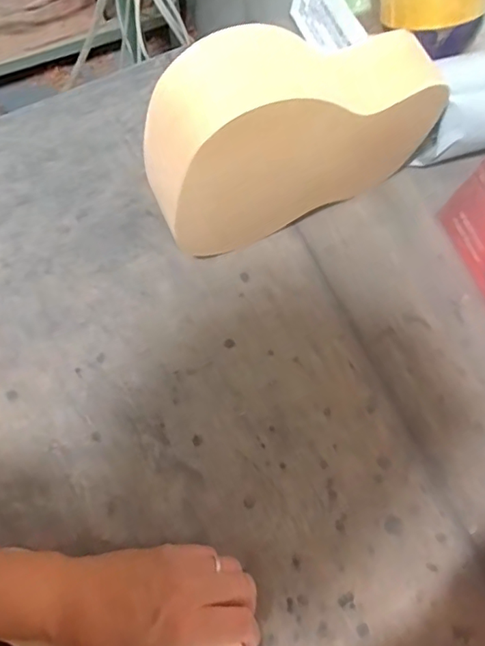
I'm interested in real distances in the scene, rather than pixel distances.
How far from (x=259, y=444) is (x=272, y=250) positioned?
197 mm

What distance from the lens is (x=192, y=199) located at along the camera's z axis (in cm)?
40.2

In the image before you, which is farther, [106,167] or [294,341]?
[106,167]

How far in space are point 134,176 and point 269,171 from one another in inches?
8.28

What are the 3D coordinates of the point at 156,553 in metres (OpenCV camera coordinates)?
(-0.066, 0.175, 0.385)

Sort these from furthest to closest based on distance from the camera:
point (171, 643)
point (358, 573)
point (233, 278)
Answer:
point (233, 278)
point (358, 573)
point (171, 643)

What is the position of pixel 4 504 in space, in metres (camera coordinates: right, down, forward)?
(-0.219, 0.167, 0.466)

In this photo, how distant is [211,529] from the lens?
463mm

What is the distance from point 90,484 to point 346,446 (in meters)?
0.244

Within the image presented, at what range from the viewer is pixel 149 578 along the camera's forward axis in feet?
1.200

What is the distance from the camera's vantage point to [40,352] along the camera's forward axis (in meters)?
0.509

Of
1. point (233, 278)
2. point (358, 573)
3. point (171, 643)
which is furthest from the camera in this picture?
point (233, 278)

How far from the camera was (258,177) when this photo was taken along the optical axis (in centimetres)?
40.7

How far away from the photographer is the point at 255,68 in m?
0.379

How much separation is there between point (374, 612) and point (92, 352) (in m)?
0.355

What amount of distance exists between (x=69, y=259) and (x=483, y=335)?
1.425 feet

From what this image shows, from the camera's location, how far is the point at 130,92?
58.0 cm

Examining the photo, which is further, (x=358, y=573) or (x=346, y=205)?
(x=346, y=205)

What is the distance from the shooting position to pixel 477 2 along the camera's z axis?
0.485m

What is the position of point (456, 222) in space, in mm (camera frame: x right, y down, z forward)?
(218, -103, 516)

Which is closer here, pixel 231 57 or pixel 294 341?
pixel 231 57

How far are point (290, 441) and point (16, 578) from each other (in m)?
0.251

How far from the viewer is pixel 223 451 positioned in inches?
19.00
